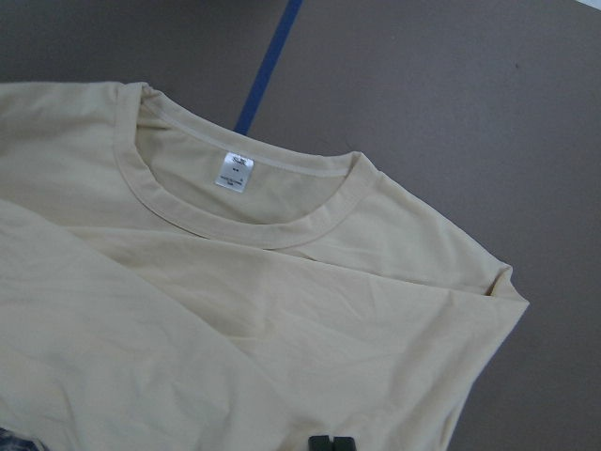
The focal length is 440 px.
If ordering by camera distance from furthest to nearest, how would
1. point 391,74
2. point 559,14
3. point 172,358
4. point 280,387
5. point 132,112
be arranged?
point 559,14 → point 391,74 → point 132,112 → point 280,387 → point 172,358

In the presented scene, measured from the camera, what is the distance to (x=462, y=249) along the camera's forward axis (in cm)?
32.1

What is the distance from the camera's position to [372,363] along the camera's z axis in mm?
302

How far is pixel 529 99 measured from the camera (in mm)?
348

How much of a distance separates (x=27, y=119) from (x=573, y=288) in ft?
1.364

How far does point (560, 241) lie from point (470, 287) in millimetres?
80

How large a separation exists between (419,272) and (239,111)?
0.581ft

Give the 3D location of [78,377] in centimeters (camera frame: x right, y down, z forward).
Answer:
(-13.3, 8.9, 26.0)

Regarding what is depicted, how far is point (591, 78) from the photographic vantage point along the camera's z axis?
357mm

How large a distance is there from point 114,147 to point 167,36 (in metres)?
0.095

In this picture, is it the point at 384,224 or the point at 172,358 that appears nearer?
the point at 172,358

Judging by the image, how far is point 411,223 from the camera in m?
0.321

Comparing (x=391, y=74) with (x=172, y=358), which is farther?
(x=391, y=74)

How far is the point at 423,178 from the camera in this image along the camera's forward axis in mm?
329

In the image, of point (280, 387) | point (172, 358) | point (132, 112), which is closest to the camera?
point (172, 358)

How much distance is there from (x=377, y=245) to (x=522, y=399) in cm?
14.8

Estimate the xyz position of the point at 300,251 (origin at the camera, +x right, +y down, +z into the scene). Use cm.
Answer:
(0.0, 1.7, 31.1)

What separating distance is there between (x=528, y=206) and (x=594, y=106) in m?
0.107

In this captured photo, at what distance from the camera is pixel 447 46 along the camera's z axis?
350 mm

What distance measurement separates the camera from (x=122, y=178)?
308 mm

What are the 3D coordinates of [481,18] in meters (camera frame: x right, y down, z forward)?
(0.148, -0.172, 0.357)

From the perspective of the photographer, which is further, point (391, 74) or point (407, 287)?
point (391, 74)

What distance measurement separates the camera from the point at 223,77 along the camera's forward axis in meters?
0.328
